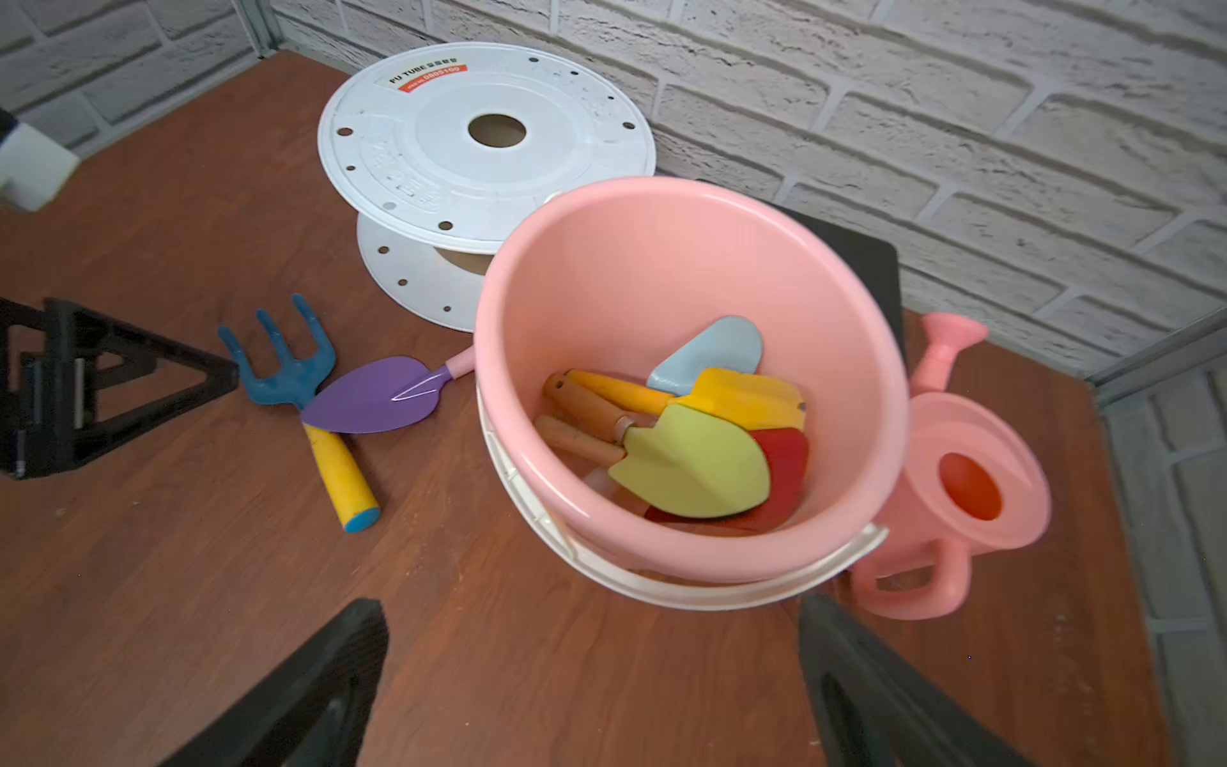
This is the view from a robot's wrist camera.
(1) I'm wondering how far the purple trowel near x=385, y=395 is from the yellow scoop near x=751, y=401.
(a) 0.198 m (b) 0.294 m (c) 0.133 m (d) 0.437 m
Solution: (b) 0.294 m
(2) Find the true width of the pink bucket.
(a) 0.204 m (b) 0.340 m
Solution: (a) 0.204 m
